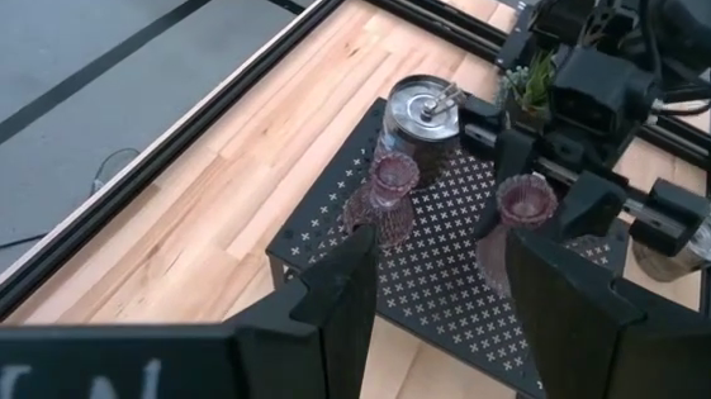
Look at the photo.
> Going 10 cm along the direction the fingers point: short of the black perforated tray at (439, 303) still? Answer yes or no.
yes
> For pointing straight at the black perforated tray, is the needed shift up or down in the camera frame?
down
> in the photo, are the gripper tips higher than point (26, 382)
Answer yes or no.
yes
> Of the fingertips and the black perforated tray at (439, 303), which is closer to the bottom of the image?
the black perforated tray at (439, 303)
